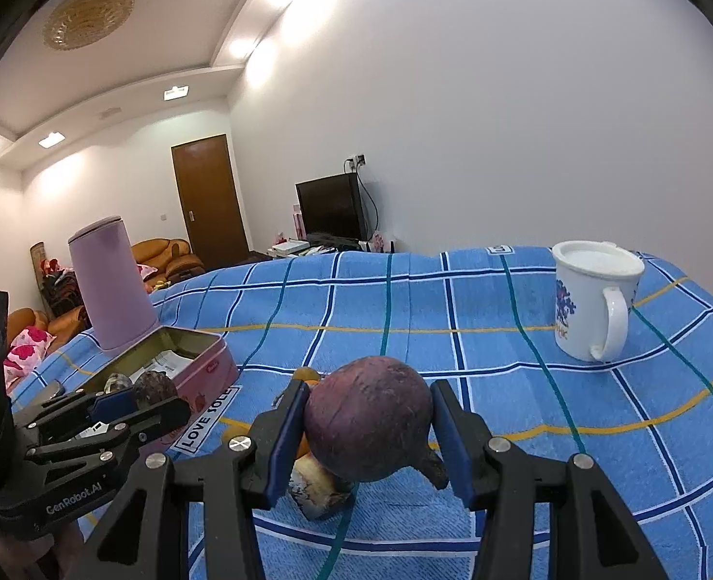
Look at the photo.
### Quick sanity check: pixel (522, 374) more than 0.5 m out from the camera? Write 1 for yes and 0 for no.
0

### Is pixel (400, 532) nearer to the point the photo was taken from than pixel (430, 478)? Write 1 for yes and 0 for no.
0

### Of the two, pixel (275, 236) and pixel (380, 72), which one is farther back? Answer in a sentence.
Comparing pixel (380, 72) and pixel (275, 236), the more distant object is pixel (275, 236).

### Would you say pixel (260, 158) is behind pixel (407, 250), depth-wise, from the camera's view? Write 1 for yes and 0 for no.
1

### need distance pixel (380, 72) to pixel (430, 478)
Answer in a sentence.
The estimated distance from pixel (430, 478) to pixel (380, 72) is 1.86 m.

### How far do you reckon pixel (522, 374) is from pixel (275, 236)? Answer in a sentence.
Pixel (522, 374) and pixel (275, 236) sit about 3.48 m from each other.

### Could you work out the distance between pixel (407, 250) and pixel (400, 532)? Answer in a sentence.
The distance separating pixel (407, 250) and pixel (400, 532) is roughly 1.68 m.

